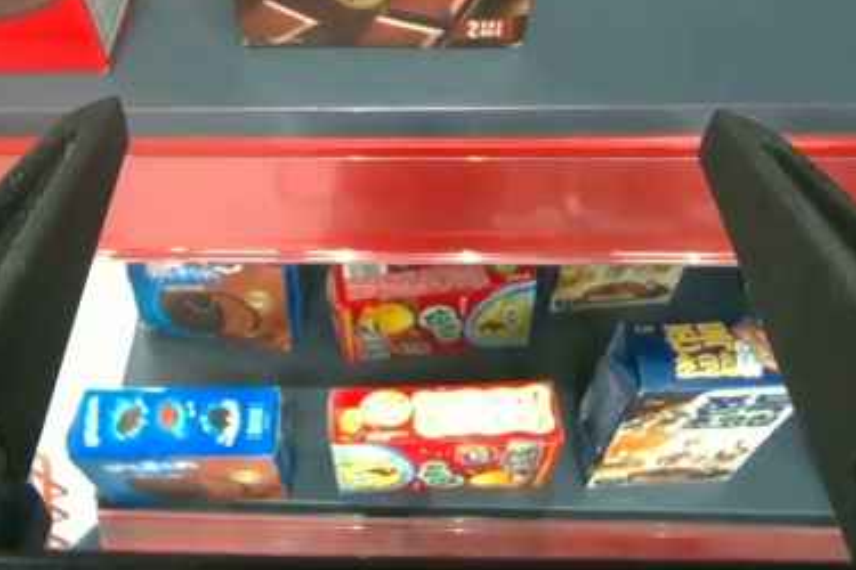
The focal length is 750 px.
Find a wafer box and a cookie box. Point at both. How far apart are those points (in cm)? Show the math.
Wafer box: pixel (685, 402), depth ≈ 43.4 cm
Cookie box: pixel (423, 438), depth ≈ 47.7 cm
Gap across the image ≈ 15.4 cm
Depth gap = 47.7 − 43.4 = 4.3 cm
Total distance = √(gap across the image² + depth gap²) = √(15.4² + 4.3²) = 16.0 cm
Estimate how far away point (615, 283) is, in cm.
59.3
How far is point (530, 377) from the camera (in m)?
0.585
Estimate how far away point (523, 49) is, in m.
0.232
